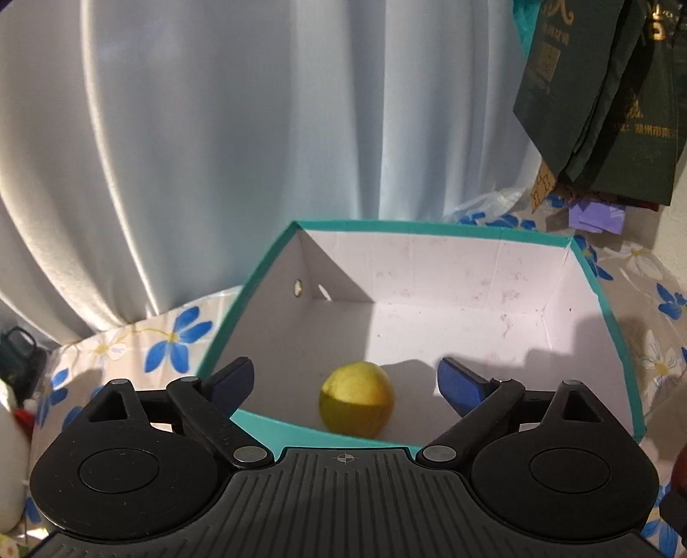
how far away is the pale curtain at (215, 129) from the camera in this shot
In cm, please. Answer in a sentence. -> That's 29.9 centimeters.
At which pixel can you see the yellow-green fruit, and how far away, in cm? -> (357, 399), 22.2 centimeters
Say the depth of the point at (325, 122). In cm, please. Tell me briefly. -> Close to 35.2 centimeters.
